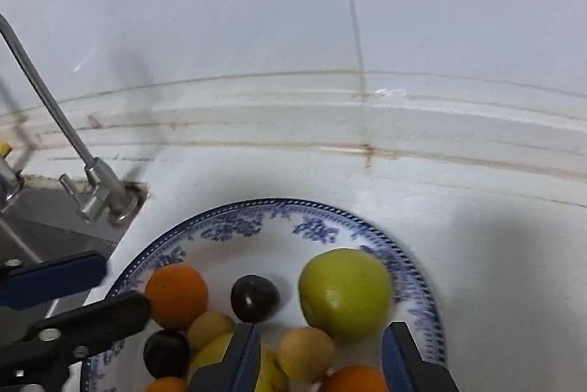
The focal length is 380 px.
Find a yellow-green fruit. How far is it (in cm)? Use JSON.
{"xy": [344, 286], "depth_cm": 17.3}
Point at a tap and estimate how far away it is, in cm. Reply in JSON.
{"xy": [106, 193], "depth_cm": 29.9}
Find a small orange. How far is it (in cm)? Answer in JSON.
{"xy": [176, 289], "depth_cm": 20.4}
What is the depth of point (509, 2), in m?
0.179
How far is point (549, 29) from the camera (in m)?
0.181
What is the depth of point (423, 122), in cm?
25.7
